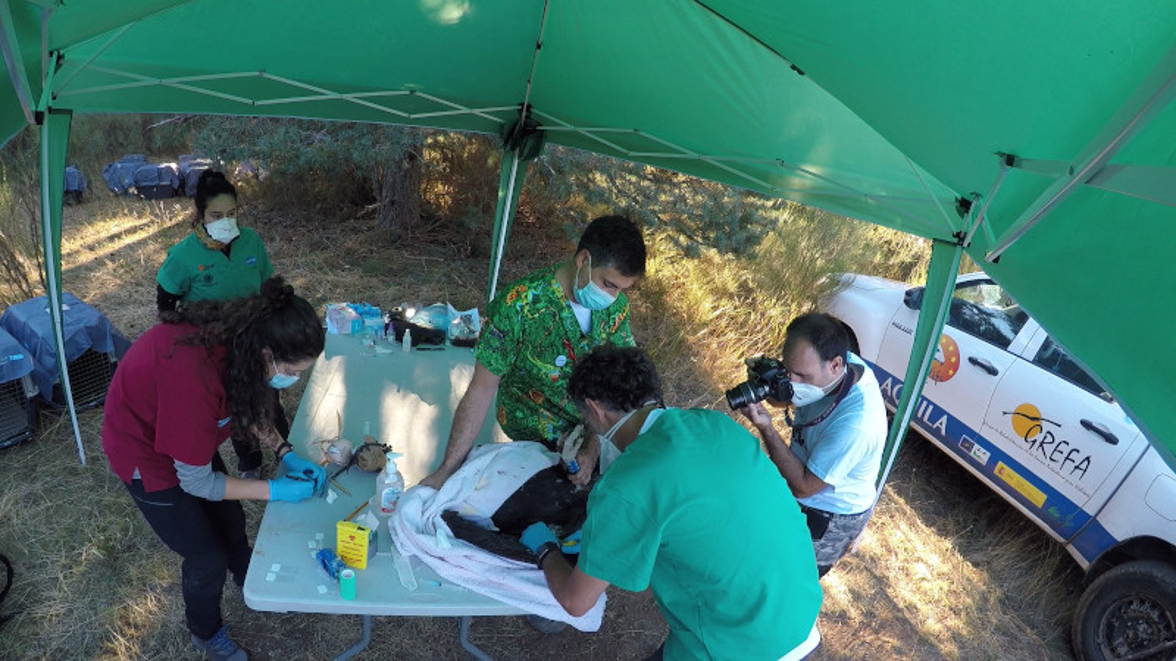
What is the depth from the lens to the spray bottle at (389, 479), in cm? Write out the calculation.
Edges: (393, 451), (386, 515)
Real span across the view ~ 23.5 cm
Span in pixels = sqrt((393 - 386)**2 + (515 - 451)**2) = 64 px
Focal length ~ 620 px
Depth = focal length * real span / span in pixels = 620 * 23.5 / 64 = 227.7 cm
